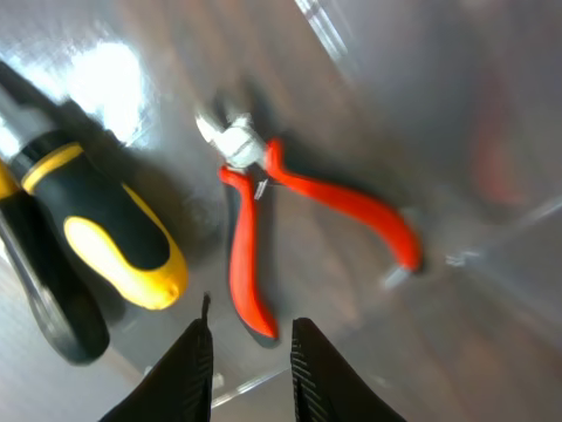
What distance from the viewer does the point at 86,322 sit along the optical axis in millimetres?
151

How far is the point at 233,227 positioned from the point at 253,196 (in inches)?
0.70

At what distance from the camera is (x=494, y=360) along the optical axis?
0.649ft

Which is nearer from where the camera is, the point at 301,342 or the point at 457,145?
the point at 301,342

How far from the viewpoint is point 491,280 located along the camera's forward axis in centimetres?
18.1

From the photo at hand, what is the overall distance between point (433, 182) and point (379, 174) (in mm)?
23

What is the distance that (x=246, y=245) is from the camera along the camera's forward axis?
0.156 meters

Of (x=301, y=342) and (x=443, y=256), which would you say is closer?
(x=301, y=342)

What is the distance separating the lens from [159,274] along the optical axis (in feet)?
0.449

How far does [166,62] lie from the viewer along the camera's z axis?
0.446 feet

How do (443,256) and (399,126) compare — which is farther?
(443,256)

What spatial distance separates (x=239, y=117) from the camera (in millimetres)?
145

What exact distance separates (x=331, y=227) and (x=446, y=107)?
65 mm

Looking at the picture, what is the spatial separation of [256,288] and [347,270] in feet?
0.135

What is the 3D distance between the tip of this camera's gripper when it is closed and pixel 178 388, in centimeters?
3.6

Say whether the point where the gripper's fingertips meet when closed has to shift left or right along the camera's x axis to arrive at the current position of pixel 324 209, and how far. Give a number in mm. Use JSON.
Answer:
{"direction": "right", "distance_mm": 26}

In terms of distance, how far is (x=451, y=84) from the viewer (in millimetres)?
148

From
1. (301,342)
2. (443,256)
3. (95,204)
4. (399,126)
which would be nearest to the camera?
(301,342)

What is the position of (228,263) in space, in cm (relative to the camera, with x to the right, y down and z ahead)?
(-2.3, 2.3, 16.7)

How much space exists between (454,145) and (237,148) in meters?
0.087

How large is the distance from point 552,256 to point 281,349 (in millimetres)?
130

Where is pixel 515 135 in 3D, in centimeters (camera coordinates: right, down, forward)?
(9.3, -3.0, 15.7)

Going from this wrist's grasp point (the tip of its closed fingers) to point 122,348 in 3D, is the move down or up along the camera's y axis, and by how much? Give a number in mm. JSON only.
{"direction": "down", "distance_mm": 32}

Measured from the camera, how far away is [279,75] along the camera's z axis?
0.141m

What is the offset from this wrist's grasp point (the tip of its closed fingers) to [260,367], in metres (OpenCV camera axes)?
(-0.002, 0.043, 0.093)

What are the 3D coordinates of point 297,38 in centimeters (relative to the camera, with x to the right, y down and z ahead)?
(0.6, -6.2, 13.7)

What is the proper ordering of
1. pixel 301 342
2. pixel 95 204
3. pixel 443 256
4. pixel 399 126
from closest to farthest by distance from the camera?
pixel 301 342 → pixel 95 204 → pixel 399 126 → pixel 443 256
